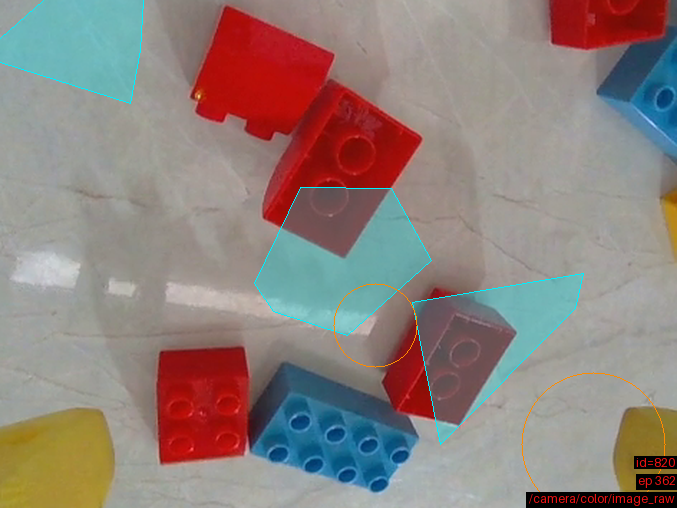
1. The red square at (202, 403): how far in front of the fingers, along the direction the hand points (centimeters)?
approximately 8.3 centimetres
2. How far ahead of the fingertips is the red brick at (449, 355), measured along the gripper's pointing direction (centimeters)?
approximately 10.5 centimetres
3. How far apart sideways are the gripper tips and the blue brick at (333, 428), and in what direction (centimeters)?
left: 1.0 centimetres
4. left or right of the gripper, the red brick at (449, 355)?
right
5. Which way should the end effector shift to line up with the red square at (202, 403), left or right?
left
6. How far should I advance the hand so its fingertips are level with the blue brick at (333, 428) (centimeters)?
approximately 9.0 centimetres
